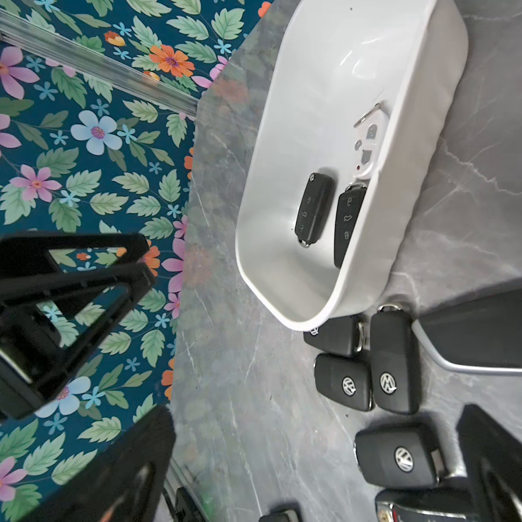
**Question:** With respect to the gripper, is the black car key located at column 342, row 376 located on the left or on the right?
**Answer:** Right.

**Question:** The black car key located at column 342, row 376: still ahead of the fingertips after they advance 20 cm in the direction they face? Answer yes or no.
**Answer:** No.

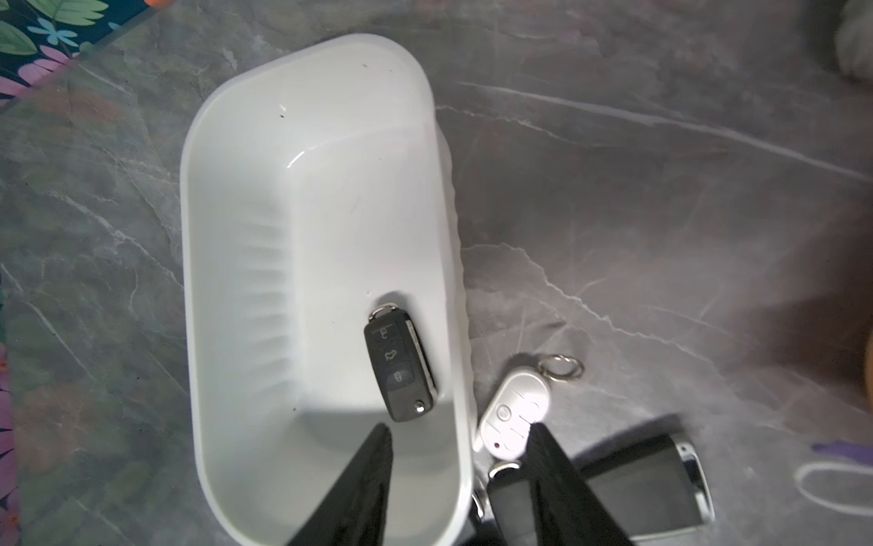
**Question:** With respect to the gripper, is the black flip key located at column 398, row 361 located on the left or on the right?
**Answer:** Left.

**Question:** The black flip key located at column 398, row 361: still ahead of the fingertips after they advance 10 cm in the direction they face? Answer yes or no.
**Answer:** No.

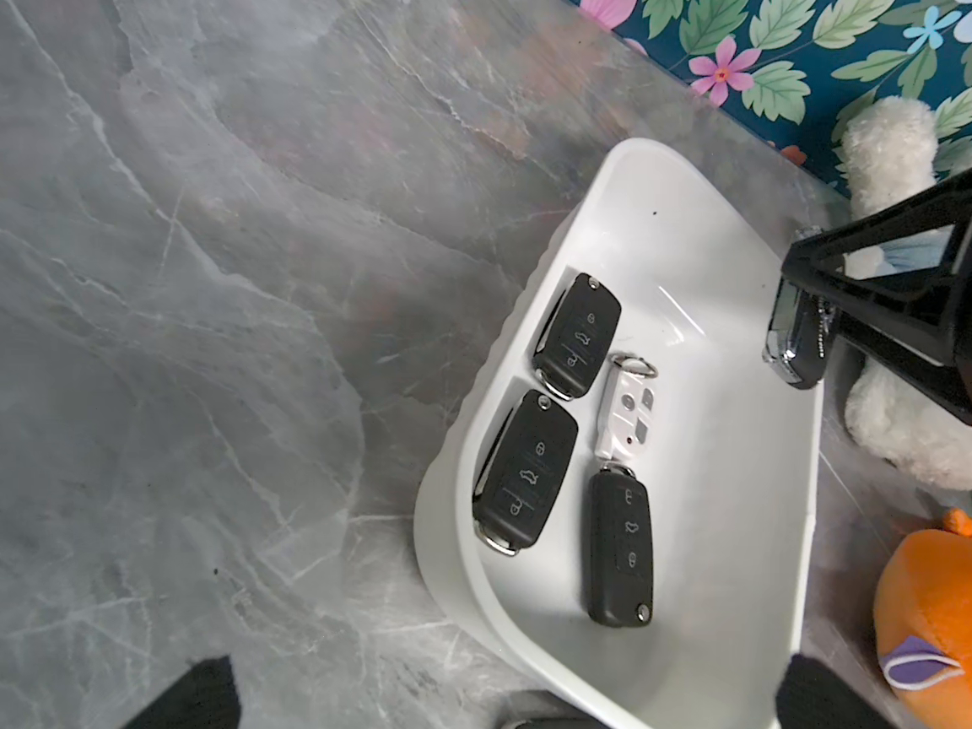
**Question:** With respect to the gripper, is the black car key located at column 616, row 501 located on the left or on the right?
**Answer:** Right.

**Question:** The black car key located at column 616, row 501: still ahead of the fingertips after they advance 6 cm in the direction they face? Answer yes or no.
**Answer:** Yes.

